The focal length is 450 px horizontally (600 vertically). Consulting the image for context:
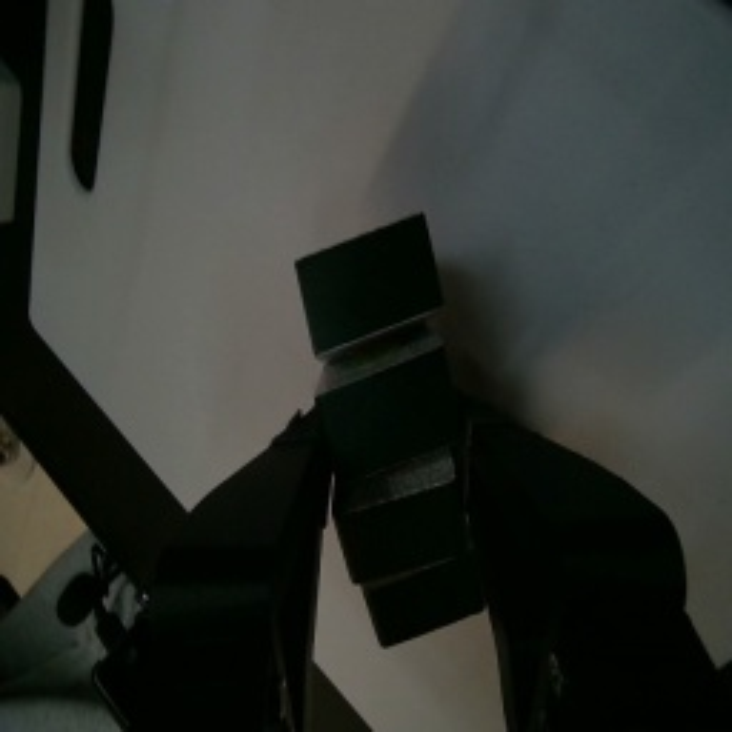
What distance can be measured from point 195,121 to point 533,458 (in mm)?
181

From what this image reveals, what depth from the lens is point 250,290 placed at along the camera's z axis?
203 millimetres

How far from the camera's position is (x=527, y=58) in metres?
0.13

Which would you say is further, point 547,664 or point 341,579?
point 341,579

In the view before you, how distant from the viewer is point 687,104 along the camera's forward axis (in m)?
0.12

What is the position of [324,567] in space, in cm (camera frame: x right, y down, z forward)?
(-2.1, 7.0, 20.9)

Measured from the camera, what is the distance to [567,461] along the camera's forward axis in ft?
0.31

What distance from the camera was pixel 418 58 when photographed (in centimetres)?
14.8

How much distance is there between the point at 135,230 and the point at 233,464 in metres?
0.10

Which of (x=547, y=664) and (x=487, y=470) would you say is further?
(x=487, y=470)

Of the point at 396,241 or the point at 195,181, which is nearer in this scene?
the point at 396,241

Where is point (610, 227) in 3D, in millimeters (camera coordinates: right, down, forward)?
(73, -32, 134)

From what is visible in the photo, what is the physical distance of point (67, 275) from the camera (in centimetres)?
27.0

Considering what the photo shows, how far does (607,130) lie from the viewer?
0.13 meters

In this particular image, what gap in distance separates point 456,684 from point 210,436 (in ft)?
0.49

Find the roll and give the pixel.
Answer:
[373,301]

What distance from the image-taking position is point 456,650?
7.33 inches

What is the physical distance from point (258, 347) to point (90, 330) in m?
0.14
